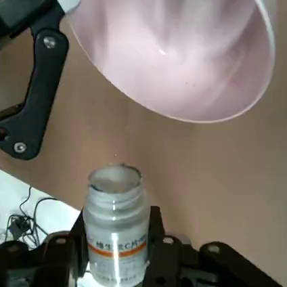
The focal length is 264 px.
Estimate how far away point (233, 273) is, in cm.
8.7
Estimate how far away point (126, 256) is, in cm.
12.3
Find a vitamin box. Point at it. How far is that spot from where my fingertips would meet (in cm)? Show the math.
Where the fingertips would meet: pixel (122, 218), depth ≈ 15.6 cm
Vitamin box: pixel (116, 221), depth ≈ 11.8 cm
Forward = object depth - fingertip depth = 11.8 - 15.6 = -3.8 cm
Right of the fingertips ≈ -0.1 cm
Down from the fingertips ≈ -1.1 cm
Distance = √(forward² + right² + down²) = √((-3.8)² + (-0.1)² + (-1.1)²) = 4.0 cm
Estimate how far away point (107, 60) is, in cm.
17.5
